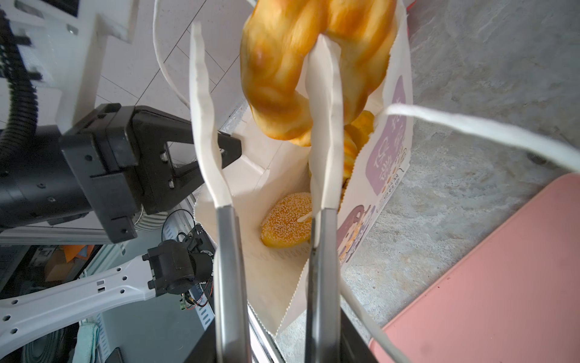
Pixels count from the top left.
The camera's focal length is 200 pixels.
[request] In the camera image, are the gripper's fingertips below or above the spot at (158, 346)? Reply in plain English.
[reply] The gripper's fingertips appear above the spot at (158, 346) in the camera image.
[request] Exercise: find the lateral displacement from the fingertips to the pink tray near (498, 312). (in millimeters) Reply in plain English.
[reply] Centering the tool tip on the pink tray near (498, 312) calls for a sideways translation of 297mm to the right.
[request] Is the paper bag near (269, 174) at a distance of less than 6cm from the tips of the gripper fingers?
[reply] No
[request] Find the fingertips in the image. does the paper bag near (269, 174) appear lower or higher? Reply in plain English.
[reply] The paper bag near (269, 174) is higher in the image.
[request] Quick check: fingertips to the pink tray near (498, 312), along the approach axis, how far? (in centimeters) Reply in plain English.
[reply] Looking down the gripper's axis, the fingertips are behind the pink tray near (498, 312) by 11.4cm.
